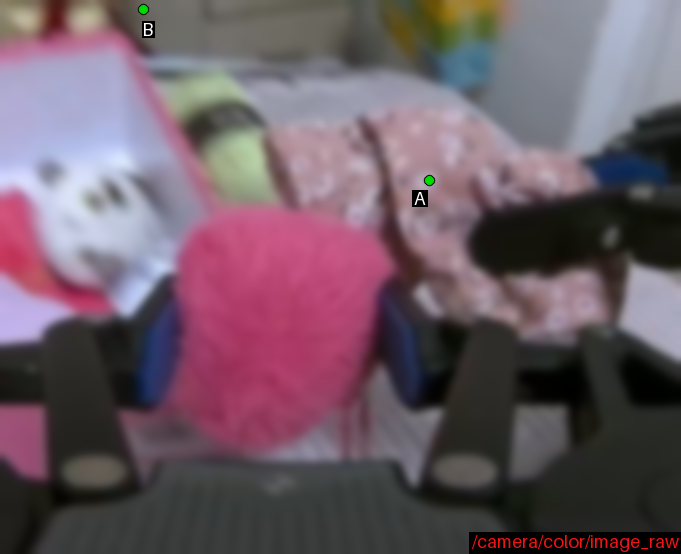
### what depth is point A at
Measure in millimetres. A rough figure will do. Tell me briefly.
The camera is separated from point A by 171 millimetres.

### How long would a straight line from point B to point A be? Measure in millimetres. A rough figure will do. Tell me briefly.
As the crow flies, point B to point A is 1073 millimetres.

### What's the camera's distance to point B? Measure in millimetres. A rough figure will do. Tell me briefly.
From where the picture was taken, point B is about 1057 millimetres away.

